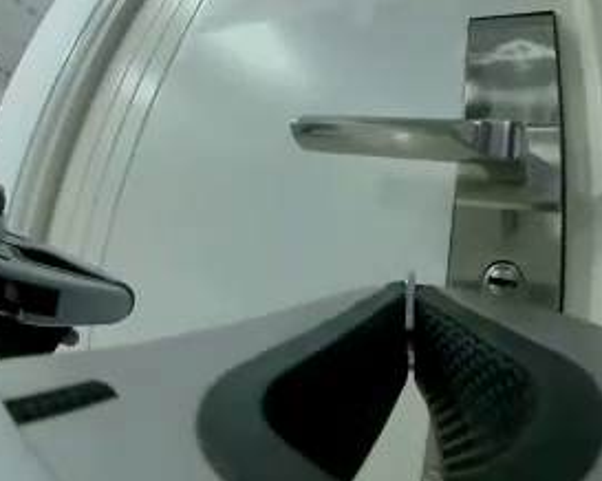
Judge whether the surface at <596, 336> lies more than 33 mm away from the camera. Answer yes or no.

yes

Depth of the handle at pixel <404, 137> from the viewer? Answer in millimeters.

roughly 161 mm

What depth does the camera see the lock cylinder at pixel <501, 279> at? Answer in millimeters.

roughly 178 mm

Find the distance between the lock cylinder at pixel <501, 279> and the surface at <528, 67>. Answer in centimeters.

roughly 15.1 cm

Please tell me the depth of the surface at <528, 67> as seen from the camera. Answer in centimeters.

roughly 17.5 cm

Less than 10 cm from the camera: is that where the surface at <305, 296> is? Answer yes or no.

no

